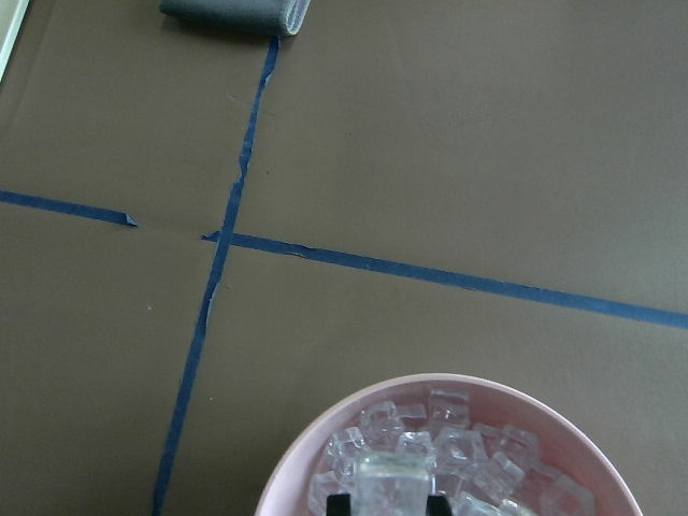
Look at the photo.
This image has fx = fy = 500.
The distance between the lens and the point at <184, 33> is 17.1 inches.
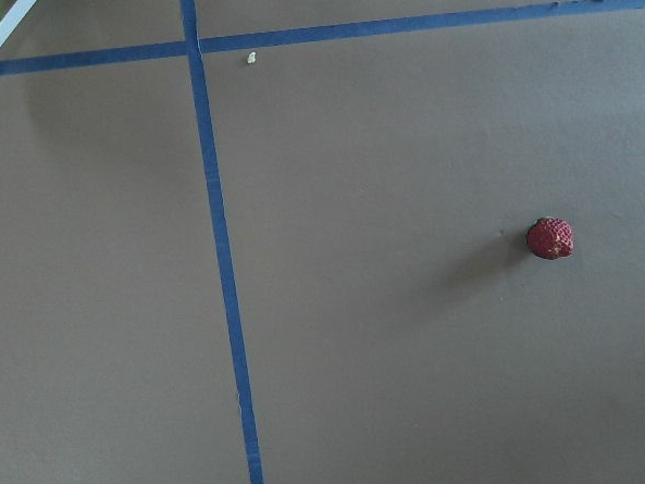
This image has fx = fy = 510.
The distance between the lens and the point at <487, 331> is 15.2 inches.
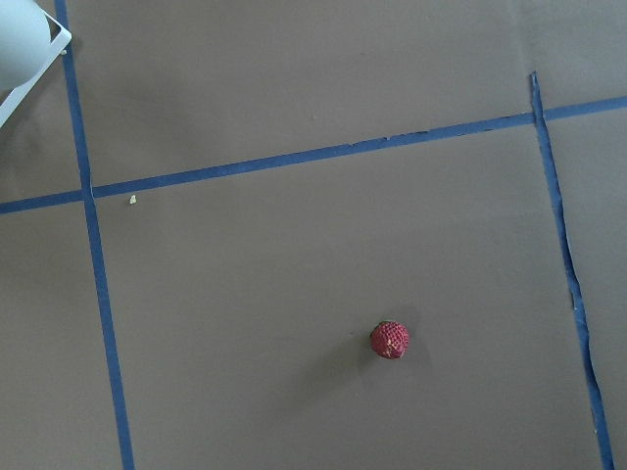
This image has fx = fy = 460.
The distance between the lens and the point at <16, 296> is 15.6 inches.
